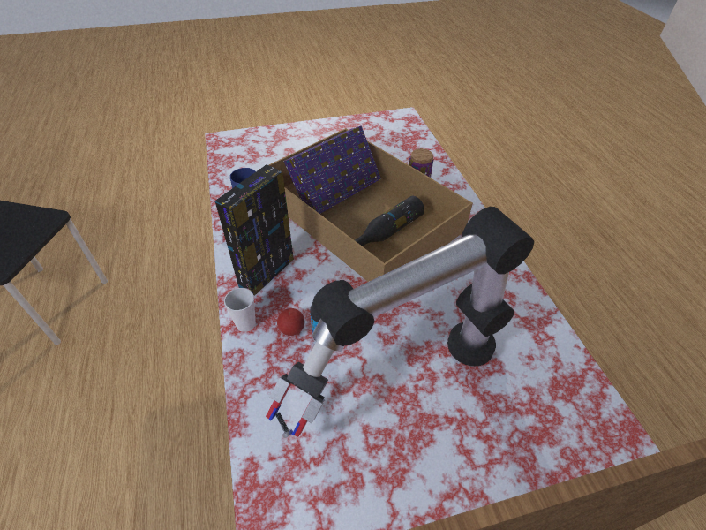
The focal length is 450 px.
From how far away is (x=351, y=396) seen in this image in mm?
1092

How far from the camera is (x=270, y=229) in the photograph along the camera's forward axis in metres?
1.22

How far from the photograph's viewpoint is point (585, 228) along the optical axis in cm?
264.9

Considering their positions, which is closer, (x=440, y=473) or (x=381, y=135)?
(x=440, y=473)

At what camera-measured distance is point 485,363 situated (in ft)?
3.78

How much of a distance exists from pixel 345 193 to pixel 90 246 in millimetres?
1744

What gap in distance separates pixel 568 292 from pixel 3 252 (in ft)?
8.55

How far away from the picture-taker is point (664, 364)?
80.00 inches

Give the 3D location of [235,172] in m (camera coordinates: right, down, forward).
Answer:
(-0.407, -0.319, 1.541)

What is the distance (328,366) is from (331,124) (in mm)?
1193

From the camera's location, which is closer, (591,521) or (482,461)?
(591,521)

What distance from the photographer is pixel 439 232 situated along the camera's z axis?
4.455 feet

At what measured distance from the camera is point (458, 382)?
1121 millimetres

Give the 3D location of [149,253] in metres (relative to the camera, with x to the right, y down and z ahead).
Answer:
(-1.126, -0.061, 2.468)

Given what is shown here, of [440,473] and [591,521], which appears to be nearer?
[591,521]

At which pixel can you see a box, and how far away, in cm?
[334,170], 151.1 cm

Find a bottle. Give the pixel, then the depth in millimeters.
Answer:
(392, 221), 1420 millimeters

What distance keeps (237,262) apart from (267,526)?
24.99 inches

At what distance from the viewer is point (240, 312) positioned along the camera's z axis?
1134 mm

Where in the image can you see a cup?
(238,302)
